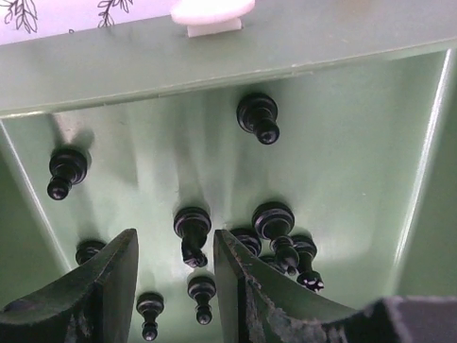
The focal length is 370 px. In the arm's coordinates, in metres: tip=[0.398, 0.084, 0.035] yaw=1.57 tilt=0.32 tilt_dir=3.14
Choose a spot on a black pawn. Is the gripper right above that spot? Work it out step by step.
Black pawn: at (149, 306)
Going straight down, the gripper lands at: (173, 205)
Error right in the image ≈ -0.014 m
Error up in the image ≈ -0.065 m
Image right, in the arm's axes = (cos(yaw), sin(yaw)) = (cos(1.57), sin(1.57)) = (0.001, 1.000)
Image up, in the arm's axes = (-sin(yaw), cos(yaw)) = (-1.000, 0.001)
Move = error right × image right + error up × image up = -0.014 × (0.001, 1.000) + (-0.065) × (-1.000, 0.001) = (0.065, -0.014) m
Goal = tip + move = (0.398, 0.084) + (0.065, -0.014) = (0.463, 0.070) m
Length of the move = √(0.065² + (-0.014)²) = 0.066 m
Lined up (within 0.02 m)? 0.066 ≥ 0.02, so no
